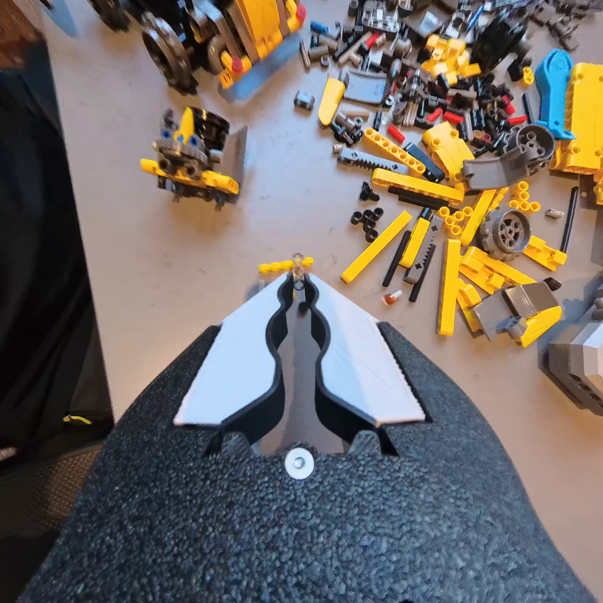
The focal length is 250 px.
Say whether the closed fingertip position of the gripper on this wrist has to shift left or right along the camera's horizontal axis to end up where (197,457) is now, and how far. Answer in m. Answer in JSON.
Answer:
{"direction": "left", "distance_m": 0.023}

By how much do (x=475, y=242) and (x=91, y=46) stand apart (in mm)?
343

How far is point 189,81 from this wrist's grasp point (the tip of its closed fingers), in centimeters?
17.7

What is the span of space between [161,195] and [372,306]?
0.588 ft

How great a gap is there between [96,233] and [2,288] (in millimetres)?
91

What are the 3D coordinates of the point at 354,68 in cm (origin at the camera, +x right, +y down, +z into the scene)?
(4.4, -19.5, 21.1)

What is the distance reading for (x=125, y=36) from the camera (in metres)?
0.207

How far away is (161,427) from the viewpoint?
62mm

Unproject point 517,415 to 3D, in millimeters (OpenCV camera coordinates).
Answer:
(152, 80, 178)

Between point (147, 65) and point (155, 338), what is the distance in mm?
220

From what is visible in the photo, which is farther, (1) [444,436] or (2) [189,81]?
(2) [189,81]

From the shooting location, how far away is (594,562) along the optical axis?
0.165 m

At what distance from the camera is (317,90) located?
208 millimetres

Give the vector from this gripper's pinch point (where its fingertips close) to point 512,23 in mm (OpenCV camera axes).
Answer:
(158, -194, 36)

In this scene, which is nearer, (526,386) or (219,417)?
(219,417)

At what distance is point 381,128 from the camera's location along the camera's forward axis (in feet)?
0.673

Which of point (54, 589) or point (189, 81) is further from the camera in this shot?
point (189, 81)

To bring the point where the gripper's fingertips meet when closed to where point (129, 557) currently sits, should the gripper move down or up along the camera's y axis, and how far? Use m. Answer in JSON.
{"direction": "down", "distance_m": 0.054}

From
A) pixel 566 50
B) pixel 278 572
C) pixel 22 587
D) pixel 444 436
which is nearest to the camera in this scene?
pixel 278 572

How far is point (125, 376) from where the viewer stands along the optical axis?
0.565 feet

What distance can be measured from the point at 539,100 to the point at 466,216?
5.20 inches

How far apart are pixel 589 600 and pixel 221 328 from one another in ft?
0.326

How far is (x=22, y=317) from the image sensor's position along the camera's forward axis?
0.687ft

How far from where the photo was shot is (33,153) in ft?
0.762

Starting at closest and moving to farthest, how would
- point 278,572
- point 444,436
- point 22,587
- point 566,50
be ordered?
1. point 278,572
2. point 444,436
3. point 22,587
4. point 566,50

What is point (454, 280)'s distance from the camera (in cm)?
18.1

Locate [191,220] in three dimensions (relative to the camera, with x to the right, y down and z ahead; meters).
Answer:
(-0.082, -0.060, 0.189)
